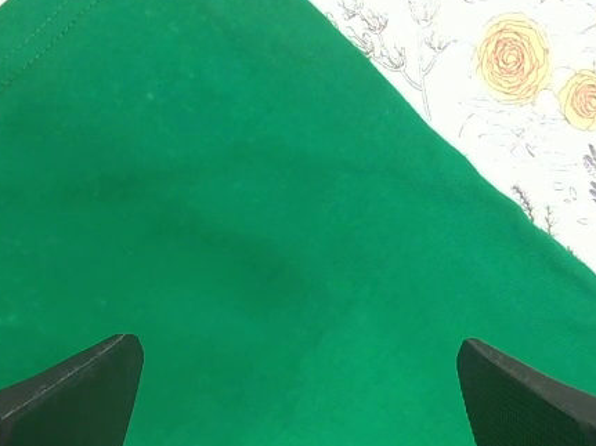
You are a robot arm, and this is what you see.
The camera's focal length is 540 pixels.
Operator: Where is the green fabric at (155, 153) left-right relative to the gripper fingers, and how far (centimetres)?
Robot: 5.4 left
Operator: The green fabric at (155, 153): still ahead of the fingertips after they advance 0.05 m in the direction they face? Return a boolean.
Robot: true
